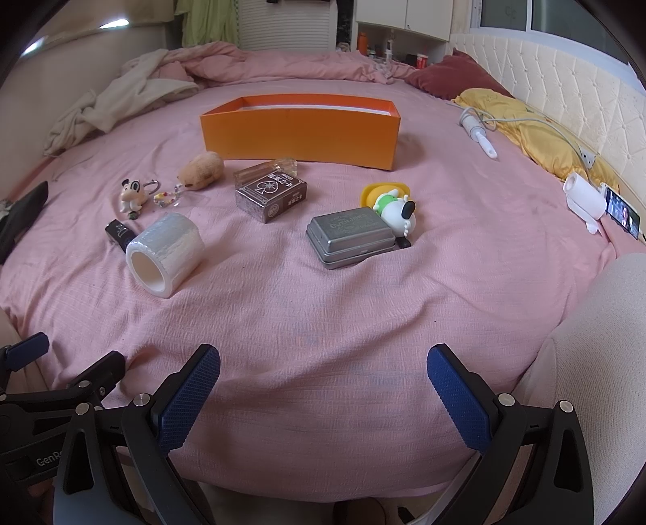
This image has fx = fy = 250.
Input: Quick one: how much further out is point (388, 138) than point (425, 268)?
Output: 3.0 inches
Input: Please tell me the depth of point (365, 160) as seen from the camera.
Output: 10.5 inches
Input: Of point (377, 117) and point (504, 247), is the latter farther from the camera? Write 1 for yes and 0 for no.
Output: 0
